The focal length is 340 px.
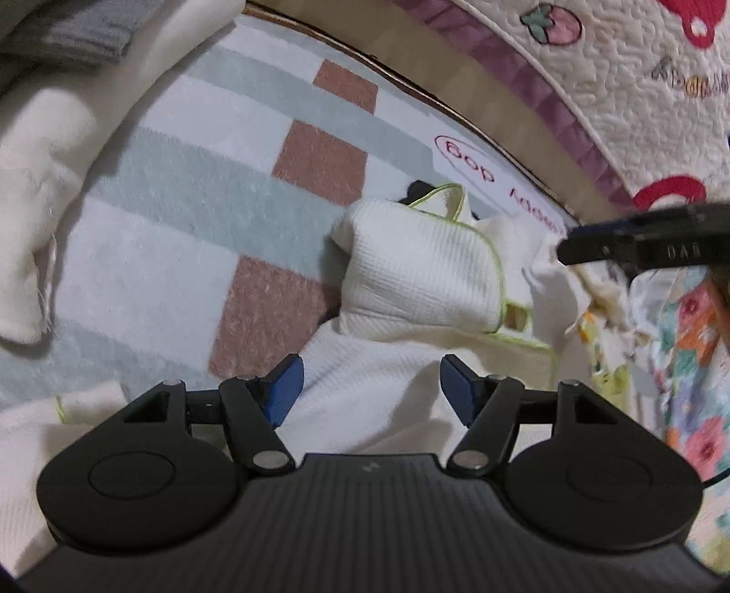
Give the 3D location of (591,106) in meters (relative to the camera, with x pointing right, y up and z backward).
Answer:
(0.323, 0.256, -0.365)

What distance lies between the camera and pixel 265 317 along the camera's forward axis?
176 millimetres

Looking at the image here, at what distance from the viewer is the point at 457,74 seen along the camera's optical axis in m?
0.376

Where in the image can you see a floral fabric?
(693, 365)

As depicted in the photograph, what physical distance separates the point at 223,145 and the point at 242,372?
149mm

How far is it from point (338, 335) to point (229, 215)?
0.096 meters

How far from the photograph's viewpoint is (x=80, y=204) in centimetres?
13.4

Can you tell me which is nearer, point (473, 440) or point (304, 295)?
point (473, 440)

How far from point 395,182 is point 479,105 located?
0.805 ft

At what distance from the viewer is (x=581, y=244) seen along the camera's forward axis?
19.5 centimetres

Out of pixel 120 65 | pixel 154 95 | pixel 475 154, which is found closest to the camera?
pixel 120 65

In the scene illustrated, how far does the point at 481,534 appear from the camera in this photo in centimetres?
4.1

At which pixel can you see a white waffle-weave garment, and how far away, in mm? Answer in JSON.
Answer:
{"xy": [420, 283], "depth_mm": 163}

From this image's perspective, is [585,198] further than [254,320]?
Yes

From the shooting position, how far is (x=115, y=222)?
145 millimetres

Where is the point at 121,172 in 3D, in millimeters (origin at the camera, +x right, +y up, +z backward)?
(-147, 66, -155)

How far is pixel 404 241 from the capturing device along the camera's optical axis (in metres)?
0.171

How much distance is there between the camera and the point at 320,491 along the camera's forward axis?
0.174 feet

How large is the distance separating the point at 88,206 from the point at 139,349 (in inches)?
3.44
